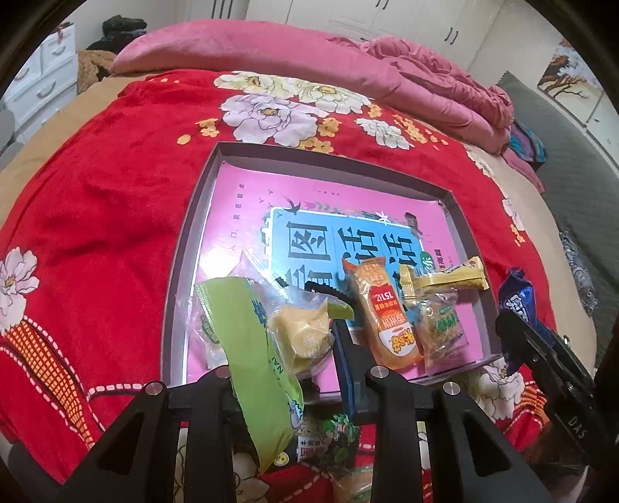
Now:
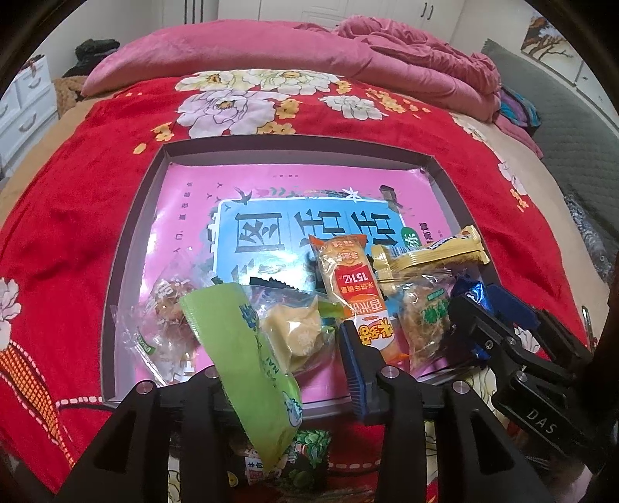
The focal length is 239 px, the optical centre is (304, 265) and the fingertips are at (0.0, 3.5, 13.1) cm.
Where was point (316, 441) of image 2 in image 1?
[350, 423]
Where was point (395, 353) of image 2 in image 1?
[416, 356]
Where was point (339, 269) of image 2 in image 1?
[372, 290]
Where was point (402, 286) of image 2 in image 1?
[420, 302]
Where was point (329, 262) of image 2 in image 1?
[364, 284]
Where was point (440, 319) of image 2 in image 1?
[448, 328]
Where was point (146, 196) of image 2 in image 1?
[202, 190]
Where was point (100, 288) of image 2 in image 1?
[147, 274]
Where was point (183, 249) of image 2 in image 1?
[239, 248]
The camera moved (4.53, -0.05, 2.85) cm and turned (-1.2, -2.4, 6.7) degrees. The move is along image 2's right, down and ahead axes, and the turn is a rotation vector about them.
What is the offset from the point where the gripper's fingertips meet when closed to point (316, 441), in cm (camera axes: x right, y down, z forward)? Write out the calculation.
Match in image 1: (350, 423)
Lens distortion: too large to triangulate
Depth by eye ≈ 11.3 cm
Right of the camera ≈ 0.7 cm
Down from the camera ≈ 10.4 cm
From the fingertips = (right, down, depth) − fingertips = (0.7, 10.4, 11.3) − (0.0, 3.5, 13.1) = (0.7, 6.9, -1.8) cm
Would closing now pinch that exact spot? no
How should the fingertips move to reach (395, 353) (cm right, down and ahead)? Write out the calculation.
Match in image 1: (416, 356)
Lens distortion: too large to triangulate
Depth by eye ≈ 12.8 cm
Right of the camera ≈ 5.4 cm
Down from the camera ≈ 5.2 cm
From the fingertips = (right, down, depth) − fingertips = (5.4, 5.2, 12.8) − (0.0, 3.5, 13.1) = (5.4, 1.7, -0.3) cm
Would closing now pinch that exact spot? no
